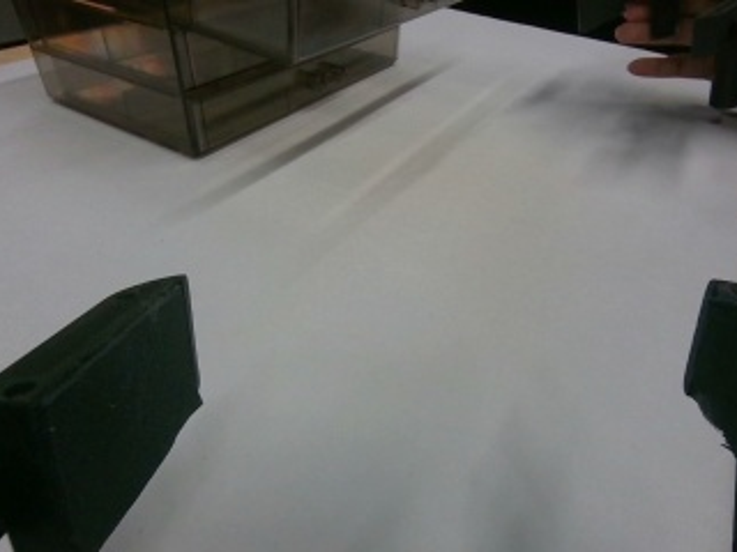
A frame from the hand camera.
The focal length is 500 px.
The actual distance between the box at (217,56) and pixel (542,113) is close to 23.8 cm.
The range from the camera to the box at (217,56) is 27.3 cm.
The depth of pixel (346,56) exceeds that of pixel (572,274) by 15.4 cm.
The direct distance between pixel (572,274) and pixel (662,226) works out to 7.8 cm.
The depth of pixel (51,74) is 31.9 cm.
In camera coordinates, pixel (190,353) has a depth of 9.1 cm.
